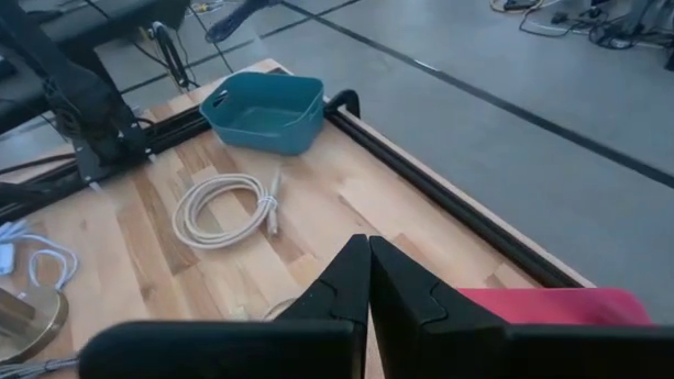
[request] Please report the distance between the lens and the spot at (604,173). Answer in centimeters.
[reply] 166.9 centimeters from the camera.
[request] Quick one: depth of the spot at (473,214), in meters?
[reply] Maybe 0.485 meters.
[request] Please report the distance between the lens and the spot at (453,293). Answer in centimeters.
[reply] The spot at (453,293) sits about 6.9 centimeters away.
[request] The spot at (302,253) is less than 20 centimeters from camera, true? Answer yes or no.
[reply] no
